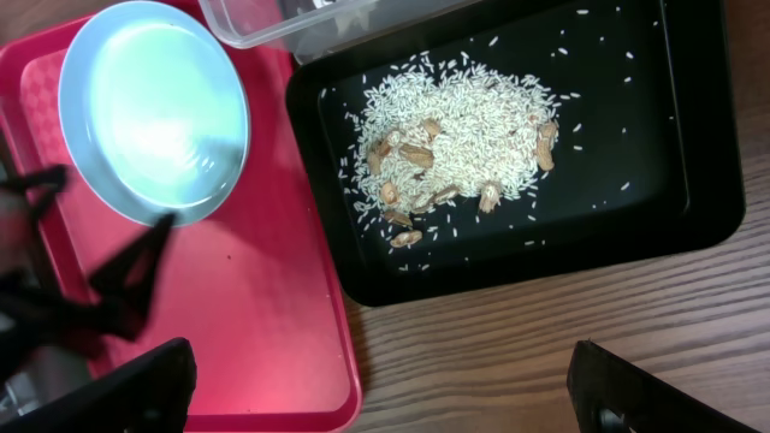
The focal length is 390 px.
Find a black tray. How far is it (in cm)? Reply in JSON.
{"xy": [675, 214], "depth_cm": 28.0}
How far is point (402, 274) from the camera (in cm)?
33.0
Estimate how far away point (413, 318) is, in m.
0.34
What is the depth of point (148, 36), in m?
0.32
